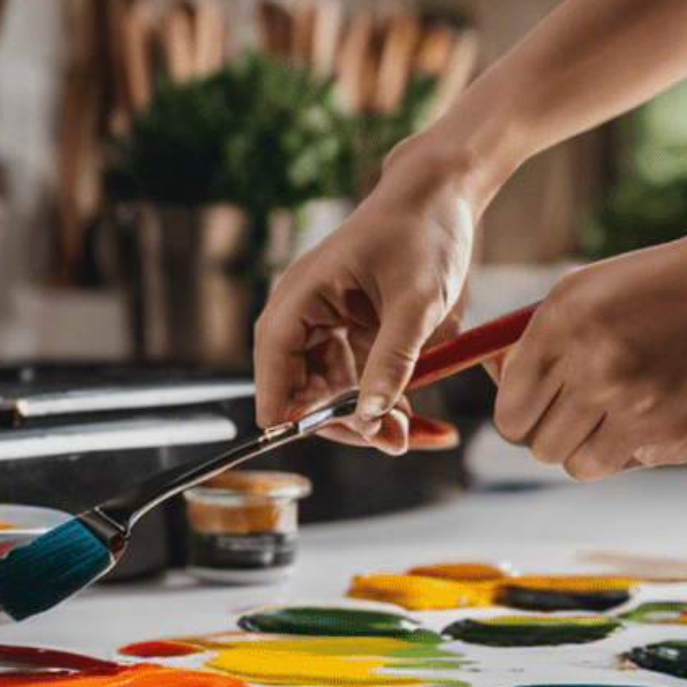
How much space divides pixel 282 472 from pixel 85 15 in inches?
32.0

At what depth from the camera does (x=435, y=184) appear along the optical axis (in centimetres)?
90

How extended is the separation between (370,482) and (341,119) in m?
0.54

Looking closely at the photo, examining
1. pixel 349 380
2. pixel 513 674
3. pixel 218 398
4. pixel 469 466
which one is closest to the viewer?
pixel 513 674

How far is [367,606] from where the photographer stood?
37.2 inches

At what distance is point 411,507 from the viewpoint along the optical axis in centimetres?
140

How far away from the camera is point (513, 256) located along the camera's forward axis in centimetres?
260

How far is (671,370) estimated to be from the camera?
0.68m

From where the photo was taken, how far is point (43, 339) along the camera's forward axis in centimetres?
179

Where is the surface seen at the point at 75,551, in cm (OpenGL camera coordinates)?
(-13, -10, -80)

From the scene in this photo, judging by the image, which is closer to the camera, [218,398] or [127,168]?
[218,398]

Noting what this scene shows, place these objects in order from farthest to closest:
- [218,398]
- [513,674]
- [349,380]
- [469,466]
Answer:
[469,466] > [218,398] > [349,380] > [513,674]

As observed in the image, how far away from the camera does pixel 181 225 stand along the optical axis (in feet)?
5.49

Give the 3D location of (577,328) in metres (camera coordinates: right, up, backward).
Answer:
(0.10, 0.01, -0.69)

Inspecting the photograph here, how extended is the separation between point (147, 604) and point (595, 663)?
1.00 ft

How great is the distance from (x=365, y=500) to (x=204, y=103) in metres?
0.54

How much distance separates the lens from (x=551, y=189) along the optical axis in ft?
8.45

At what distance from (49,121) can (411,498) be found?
26.2 inches

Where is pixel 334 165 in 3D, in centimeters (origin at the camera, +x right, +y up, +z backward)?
(-1, 19, -173)

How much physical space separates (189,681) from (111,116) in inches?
47.1

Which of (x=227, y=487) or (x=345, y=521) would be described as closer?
(x=227, y=487)

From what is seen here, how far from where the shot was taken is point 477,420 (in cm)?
157
